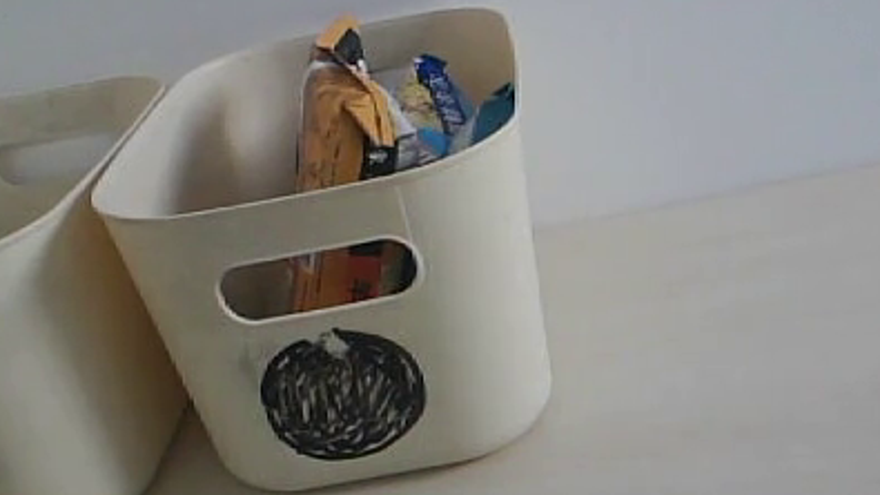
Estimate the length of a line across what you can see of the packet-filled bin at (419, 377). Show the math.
Real span ≈ 15.9 cm
Edges: (142, 292), (528, 222)
Apparent span = sqrt((528 - 142)^2 + (292 - 222)^2) = 392 px
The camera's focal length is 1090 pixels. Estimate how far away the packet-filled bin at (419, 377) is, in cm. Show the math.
Distance = focal length * real span / apparent span = 1090 * 15.9 / 392 = 44.2 cm
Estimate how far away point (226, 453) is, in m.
0.486
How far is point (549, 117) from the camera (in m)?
0.659
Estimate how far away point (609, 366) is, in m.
0.543
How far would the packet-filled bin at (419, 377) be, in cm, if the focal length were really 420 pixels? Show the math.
Distance = focal length * real span / apparent span = 420 * 15.9 / 392 = 17.0 cm
